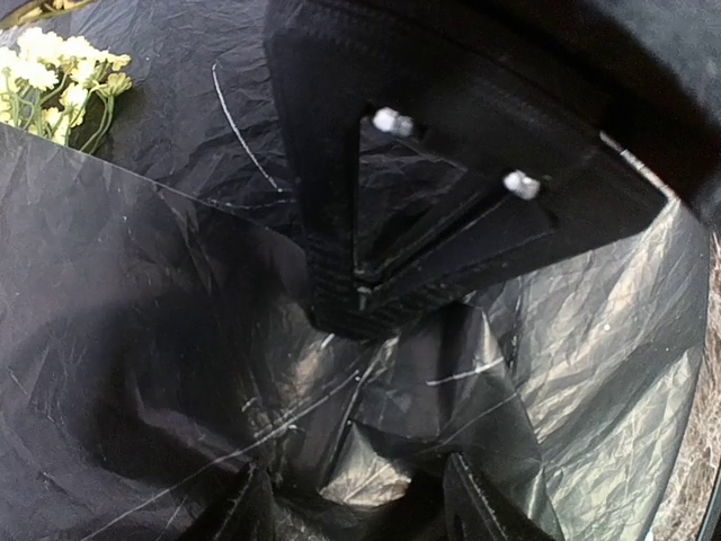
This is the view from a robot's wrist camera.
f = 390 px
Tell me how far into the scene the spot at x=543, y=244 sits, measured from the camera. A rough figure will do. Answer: 57 mm
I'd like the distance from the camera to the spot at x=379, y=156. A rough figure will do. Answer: 127 mm
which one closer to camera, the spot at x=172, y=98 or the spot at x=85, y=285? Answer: The spot at x=85, y=285
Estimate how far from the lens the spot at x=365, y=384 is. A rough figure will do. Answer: 98 mm
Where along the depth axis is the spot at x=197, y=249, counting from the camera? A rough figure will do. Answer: 115 mm
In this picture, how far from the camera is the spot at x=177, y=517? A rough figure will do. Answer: 88 mm
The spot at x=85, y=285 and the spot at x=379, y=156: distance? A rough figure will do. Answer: 109 mm
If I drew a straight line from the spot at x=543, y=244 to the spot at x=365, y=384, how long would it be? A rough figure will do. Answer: 60 mm
